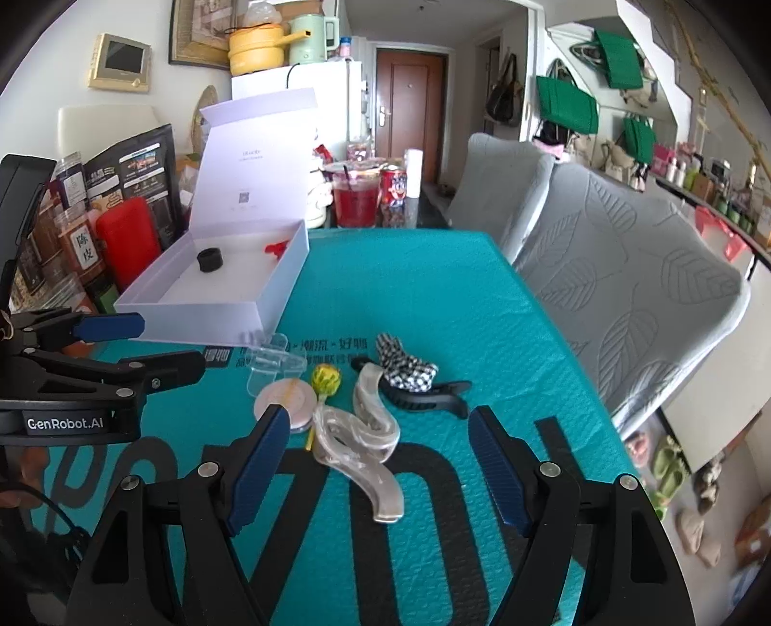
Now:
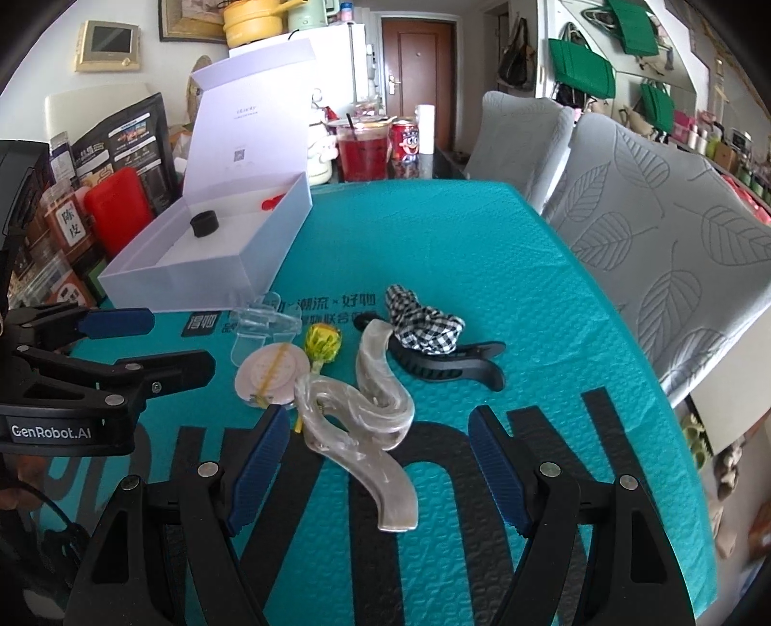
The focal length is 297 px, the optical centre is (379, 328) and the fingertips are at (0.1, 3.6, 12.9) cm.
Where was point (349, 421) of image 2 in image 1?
[351, 440]
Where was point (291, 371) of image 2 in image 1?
[301, 402]
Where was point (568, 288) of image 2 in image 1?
[530, 333]
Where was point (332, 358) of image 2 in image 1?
[334, 392]
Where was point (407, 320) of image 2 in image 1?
[394, 365]
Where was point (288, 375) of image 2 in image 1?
[299, 405]
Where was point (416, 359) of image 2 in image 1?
[400, 395]
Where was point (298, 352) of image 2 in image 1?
[306, 387]
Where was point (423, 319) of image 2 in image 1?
[406, 365]
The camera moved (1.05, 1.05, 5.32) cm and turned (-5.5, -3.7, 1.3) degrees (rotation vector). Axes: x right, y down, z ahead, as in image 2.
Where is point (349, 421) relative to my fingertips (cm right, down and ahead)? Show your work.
In image 1: (351, 440)
Lens distortion: small
Without the rotation = (351, 440) rotated by (5.5, 3.7, -1.3) degrees = (373, 408)
Shift in x = 373 − 349 = 24 px
Pixels from centre = 373 − 379 = -6 px
Depth = (focal length × move right − pixels from centre × move ahead) / shift = (297 × 1.05 − (-6) × 5.32) / 24 = (311.85 − (-31.92)) / 24 = 343.77 / 24 = 14.3 cm
Right of the camera = (x − centre x) × depth / focal length = (349 − 379) × 14.3 / 297 = -1.4 cm
Down from the camera = (y − centre y) × depth / focal length = (421 − 328) × 14.3 / 297 = 4.5 cm
Offset = (right, down, depth) − fingertips = (-1.4, 4.5, 14.3) − (0.1, 3.6, 12.9) = (-1.5, 0.9, 1.4) cm
If I closed now, would that point be between the fingertips? maybe
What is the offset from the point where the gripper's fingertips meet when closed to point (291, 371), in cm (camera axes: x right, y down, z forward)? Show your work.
In image 1: (301, 402)
Lens distortion: small
Without the rotation = (301, 402) rotated by (5.5, 3.7, -1.3) degrees = (324, 373)
Shift in x = 324 − 291 = 33 px
Pixels from centre = 324 − 379 = -55 px
Depth = (focal length × move right − pixels from centre × move ahead) / shift = (297 × 1.05 − (-55) × 5.32) / 33 = (311.85 − (-292.6)) / 33 = 604.45 / 33 = 18.3 cm
Right of the camera ≈ -5.6 cm
Down from the camera ≈ 2.7 cm
Offset = (right, down, depth) − fingertips = (-5.6, 2.7, 18.3) − (0.1, 3.6, 12.9) = (-5.7, -0.9, 5.4) cm
If I closed now, would that point be between the fingertips? no
